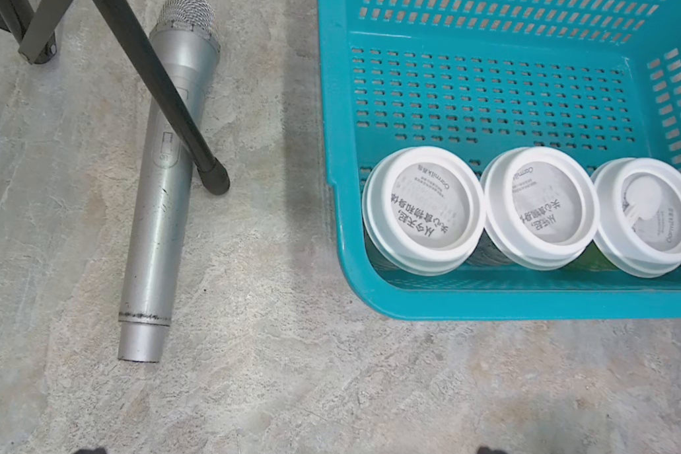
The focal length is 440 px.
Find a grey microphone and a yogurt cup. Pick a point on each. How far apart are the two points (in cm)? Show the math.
Grey microphone: pixel (185, 43), depth: about 29.3 cm
Yogurt cup: pixel (423, 192), depth: about 26.0 cm
Offset in the image plane: about 17.5 cm
Depth offset = 29.3 - 26.0 = 3.3 cm
Total distance = sqrt(offset in the image plane^2 + depth offset^2) = sqrt(17.5^2 + 3.3^2) = 17.8 cm
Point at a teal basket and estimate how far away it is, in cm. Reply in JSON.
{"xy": [604, 30], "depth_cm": 38.2}
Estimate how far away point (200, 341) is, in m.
0.286
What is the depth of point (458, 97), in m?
0.364
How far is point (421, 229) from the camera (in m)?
0.256
